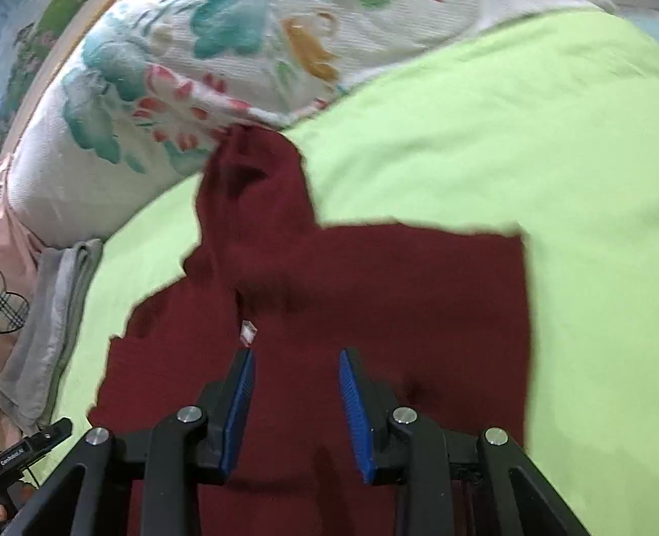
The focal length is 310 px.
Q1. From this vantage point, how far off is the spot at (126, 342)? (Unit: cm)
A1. 36.4

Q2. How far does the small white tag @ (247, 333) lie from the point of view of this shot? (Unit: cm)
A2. 29.8

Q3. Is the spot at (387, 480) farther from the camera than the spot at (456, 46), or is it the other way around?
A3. spot at (456, 46)

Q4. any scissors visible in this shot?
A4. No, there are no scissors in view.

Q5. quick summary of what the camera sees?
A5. Two black gripper jaws with blue pads are over a dark red piece of fabric spread on a light green sheet, with a white floral textile at the top and a folded grey cloth at the left.

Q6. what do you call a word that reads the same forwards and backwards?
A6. It's called a palindrome.

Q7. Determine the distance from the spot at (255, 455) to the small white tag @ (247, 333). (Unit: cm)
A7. 13.0

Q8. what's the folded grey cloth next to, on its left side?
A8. It's next to some pink fabric.

